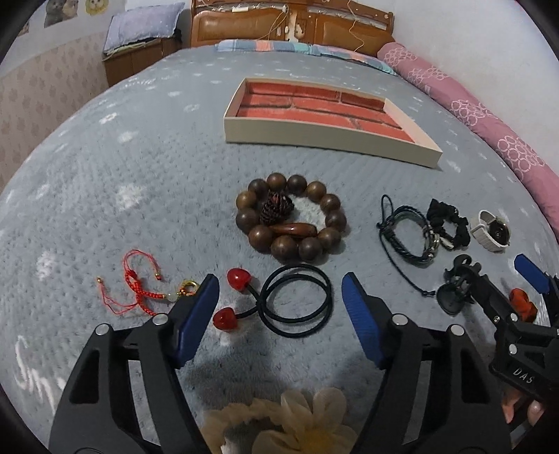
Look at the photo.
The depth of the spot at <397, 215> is 199 millimeters.
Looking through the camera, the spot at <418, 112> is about 520 millimeters away.
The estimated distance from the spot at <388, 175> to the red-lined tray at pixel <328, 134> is 93 millimeters.
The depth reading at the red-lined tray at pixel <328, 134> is 255 millimeters.
